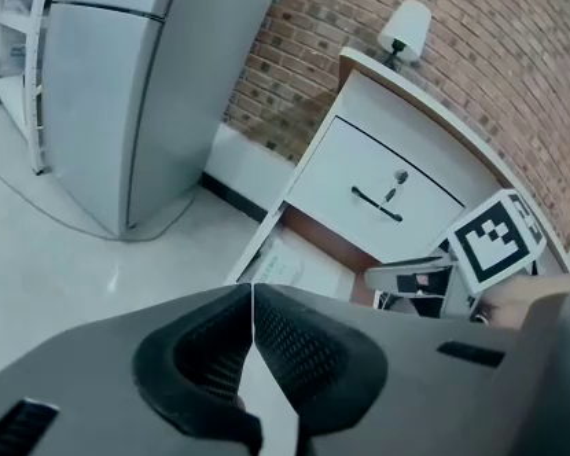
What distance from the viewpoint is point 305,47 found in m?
0.681

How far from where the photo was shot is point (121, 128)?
0.356 m

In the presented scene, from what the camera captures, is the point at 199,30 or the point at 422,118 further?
the point at 199,30

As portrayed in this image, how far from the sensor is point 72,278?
1.588ft

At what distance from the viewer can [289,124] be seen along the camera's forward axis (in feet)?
2.927

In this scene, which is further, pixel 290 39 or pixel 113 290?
pixel 290 39

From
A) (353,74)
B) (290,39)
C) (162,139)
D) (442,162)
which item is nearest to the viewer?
(353,74)

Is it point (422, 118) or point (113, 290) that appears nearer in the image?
point (422, 118)

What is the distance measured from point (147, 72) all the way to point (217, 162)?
2.385 ft

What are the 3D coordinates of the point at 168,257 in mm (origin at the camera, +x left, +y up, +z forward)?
(457, -133, 753)

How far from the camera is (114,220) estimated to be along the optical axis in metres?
0.552

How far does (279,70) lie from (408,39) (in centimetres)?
54.2

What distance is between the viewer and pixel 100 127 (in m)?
0.362

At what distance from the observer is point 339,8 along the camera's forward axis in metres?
0.563

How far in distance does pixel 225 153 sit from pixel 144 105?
63.8cm

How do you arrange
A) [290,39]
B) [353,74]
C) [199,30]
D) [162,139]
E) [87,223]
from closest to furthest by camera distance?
[353,74] < [199,30] < [162,139] < [87,223] < [290,39]

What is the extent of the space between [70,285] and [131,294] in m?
0.210

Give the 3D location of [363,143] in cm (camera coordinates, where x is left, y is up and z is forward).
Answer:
(-14.5, 14.7, 34.7)

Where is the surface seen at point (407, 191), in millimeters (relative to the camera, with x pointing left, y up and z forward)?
(-238, 62, 378)

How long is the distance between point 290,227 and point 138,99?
21.23 inches

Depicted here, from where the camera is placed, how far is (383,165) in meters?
0.360

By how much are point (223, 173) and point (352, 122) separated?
0.870 m

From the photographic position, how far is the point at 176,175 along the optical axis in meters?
0.785
